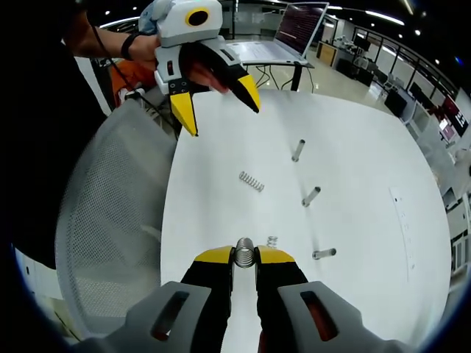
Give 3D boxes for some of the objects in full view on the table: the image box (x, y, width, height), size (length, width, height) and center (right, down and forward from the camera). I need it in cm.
- metal bolt: [312, 248, 24, 12]; [1.5, 1.1, 5.6]; [13.4, 12.0, 19.3] cm

